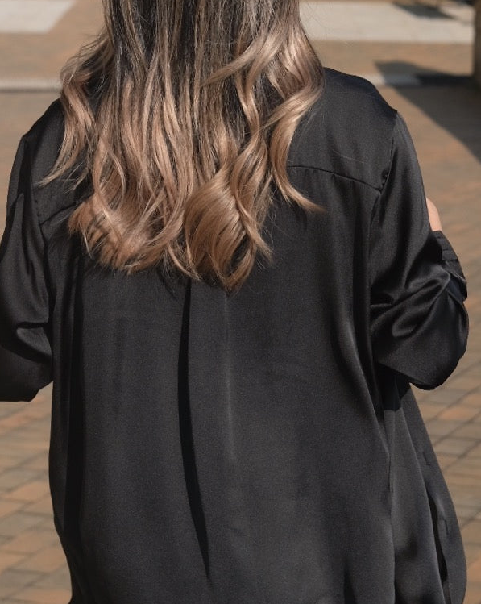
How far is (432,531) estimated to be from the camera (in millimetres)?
2064

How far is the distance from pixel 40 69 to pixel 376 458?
13.7 m

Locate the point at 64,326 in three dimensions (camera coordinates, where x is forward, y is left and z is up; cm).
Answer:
(201, 21, -3)

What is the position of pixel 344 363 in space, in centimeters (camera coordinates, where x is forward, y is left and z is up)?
(194, -12, -7)

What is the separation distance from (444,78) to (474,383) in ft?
29.5

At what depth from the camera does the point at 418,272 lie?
192 cm

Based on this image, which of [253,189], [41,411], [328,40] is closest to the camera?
[253,189]

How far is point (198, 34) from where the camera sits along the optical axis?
1.87 metres

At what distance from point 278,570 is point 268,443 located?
15cm

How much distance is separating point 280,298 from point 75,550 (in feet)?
1.32

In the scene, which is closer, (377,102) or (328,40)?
(377,102)

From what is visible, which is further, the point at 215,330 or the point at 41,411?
the point at 41,411

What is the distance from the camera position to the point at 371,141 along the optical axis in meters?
1.87

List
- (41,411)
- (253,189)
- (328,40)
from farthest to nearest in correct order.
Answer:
(328,40)
(41,411)
(253,189)

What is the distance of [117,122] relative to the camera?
74.5 inches

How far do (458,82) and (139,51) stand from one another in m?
13.2

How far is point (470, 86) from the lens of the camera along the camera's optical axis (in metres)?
14.7

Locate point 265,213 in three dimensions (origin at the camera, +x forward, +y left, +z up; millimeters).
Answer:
(1862, -28, 98)

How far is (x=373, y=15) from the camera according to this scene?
63.2 ft

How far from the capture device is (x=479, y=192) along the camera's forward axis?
9979 millimetres

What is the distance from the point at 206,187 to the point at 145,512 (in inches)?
15.1

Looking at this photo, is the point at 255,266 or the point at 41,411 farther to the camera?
the point at 41,411

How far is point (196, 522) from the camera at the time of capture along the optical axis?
1.94 meters
